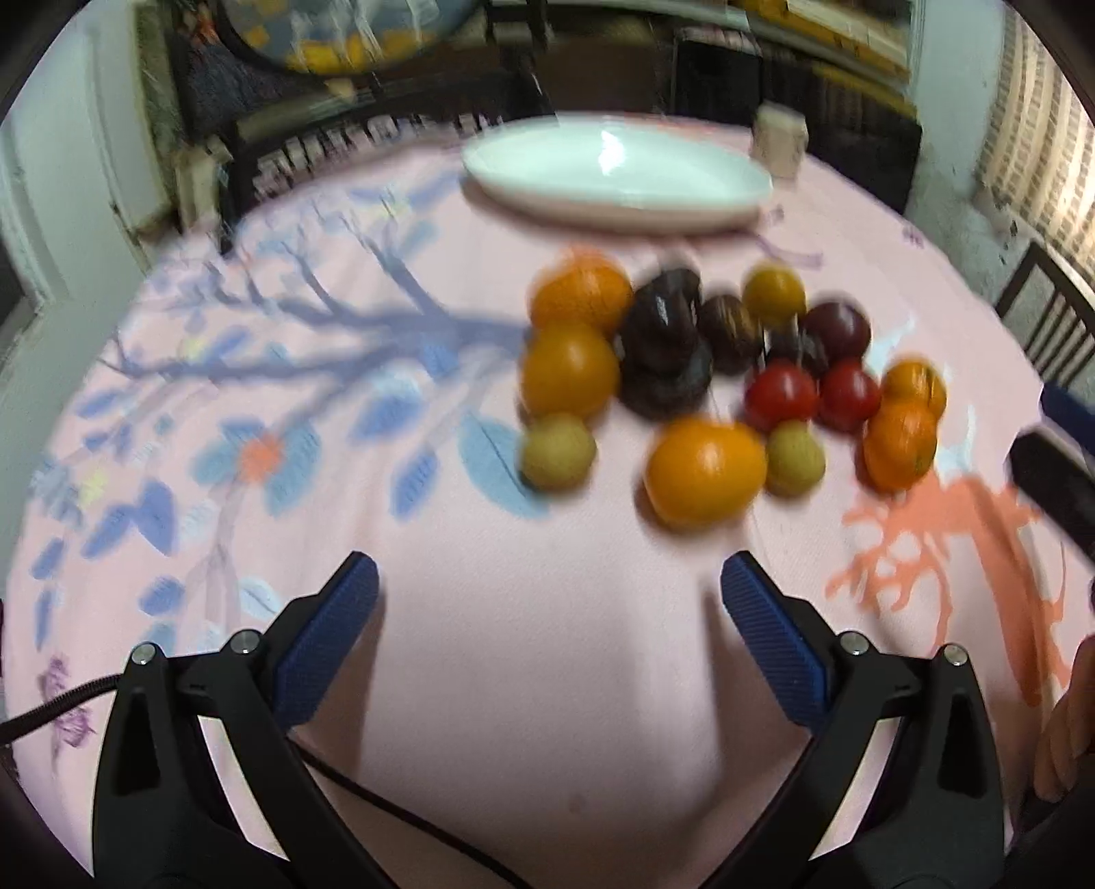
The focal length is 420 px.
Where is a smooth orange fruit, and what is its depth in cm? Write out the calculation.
Position in the image: (572, 368)
Edges: (522, 368), (619, 371)
Size in the image = √((619 - 522)² + (371 - 368)²) = 97 px
Real size ≈ 3.5 cm
Depth = focal length × real size / size in the image = 420 × 3.5 / 97 = 15.2 cm
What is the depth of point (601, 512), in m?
0.140
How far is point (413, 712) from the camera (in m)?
0.099
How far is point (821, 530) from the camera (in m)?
0.133
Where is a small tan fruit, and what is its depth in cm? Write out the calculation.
Position in the image: (556, 448)
Edges: (520, 452), (596, 452)
Size in the image = 596 - 520 = 76 px
Real size ≈ 2.5 cm
Depth = focal length × real size / size in the image = 420 × 2.5 / 76 = 13.8 cm
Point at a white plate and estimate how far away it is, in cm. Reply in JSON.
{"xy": [617, 174], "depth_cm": 32.3}
